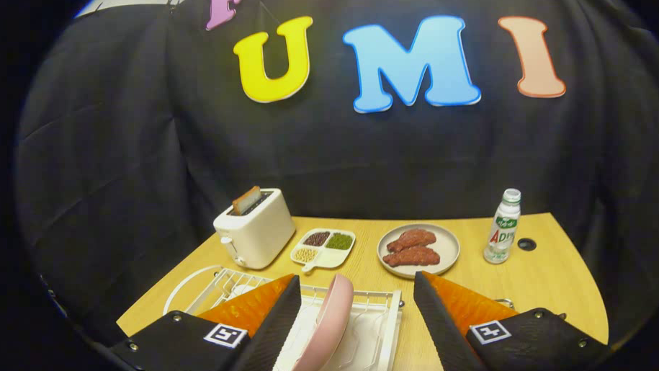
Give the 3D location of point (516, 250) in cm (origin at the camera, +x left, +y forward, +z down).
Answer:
(-43.7, 41.3, 18.2)

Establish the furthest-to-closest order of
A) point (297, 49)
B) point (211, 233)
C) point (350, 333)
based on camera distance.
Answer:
1. point (211, 233)
2. point (297, 49)
3. point (350, 333)

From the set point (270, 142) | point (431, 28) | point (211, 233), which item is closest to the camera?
point (431, 28)

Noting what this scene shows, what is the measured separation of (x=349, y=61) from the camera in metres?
0.562

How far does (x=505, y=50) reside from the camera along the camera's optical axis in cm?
39.3

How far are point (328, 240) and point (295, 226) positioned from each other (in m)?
0.184

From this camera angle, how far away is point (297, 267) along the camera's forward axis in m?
0.559

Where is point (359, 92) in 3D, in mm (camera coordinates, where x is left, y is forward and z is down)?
(-74, 592, -289)

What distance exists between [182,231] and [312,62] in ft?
3.143

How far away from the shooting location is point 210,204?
0.964 m

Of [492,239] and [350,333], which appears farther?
[492,239]

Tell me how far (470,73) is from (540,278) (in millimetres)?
593

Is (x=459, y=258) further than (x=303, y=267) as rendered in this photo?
No

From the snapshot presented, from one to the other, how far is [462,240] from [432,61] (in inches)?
21.40

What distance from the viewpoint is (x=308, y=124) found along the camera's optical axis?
67.6cm

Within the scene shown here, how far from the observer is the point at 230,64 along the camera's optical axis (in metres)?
0.662

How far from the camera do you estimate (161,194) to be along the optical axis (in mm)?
838

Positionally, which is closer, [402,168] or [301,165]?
[402,168]

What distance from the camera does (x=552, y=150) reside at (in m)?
0.445

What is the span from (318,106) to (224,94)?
36.9 centimetres

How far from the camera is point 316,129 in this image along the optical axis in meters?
0.675

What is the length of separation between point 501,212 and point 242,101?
0.812m

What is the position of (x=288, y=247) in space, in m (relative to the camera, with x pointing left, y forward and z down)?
(0.123, 0.661, 0.205)
